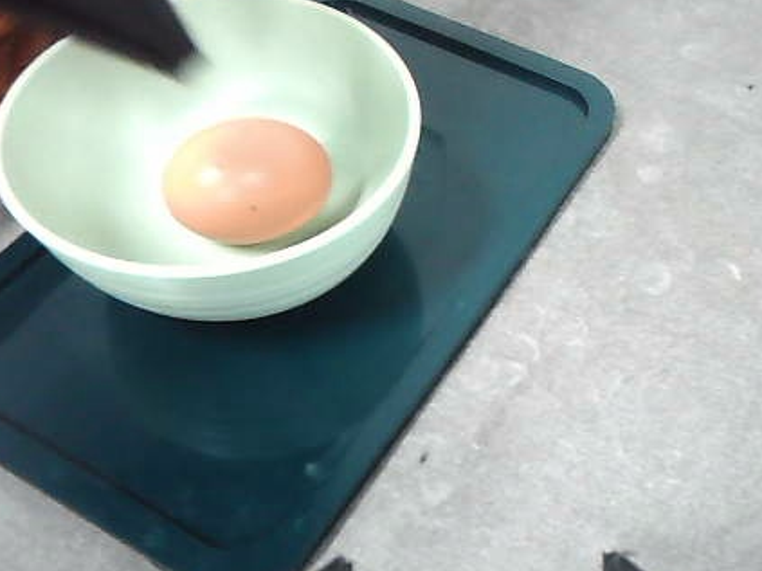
Suppose the bowl near (x=90, y=123) exactly fills one box and the egg near (x=247, y=181) exactly fills another. Which box holds the bowl near (x=90, y=123), the bigger box or the smaller box?
=> the bigger box
Which of the bowl near (x=90, y=123) or the egg near (x=247, y=181) would leave more free room in a box after being packed?
=> the egg
Pushed sideways the short way to the frame's border, which border does the egg near (x=247, y=181) hit, left or right?
=> left
